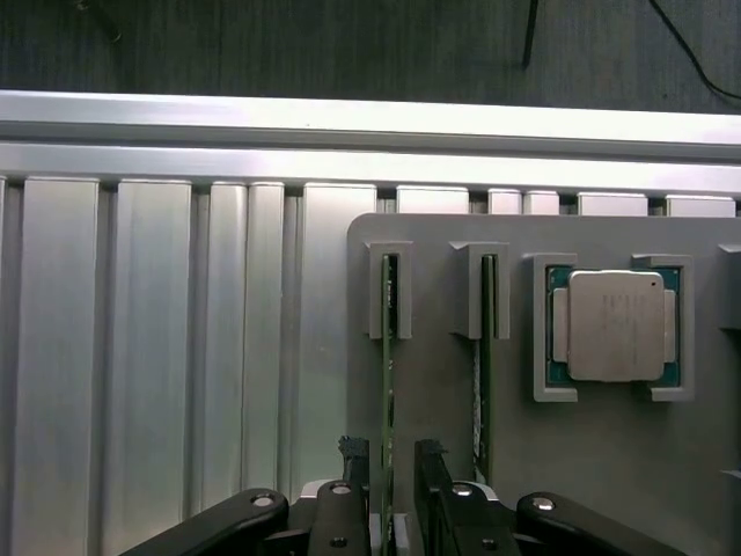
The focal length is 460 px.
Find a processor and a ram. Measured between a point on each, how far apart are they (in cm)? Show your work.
Processor: at (614, 326), depth ≈ 17.6 cm
Ram: at (387, 335), depth ≈ 16.6 cm
Difference across the image ≈ 8.9 cm
Depth difference = 17.6 - 16.6 = 1.0 cm
Total distance = √(difference across the image² + depth difference²) = √(8.9² + 1.0²) = 9.0 cm
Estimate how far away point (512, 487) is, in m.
0.186
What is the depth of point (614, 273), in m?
0.177
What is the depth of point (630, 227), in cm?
19.3
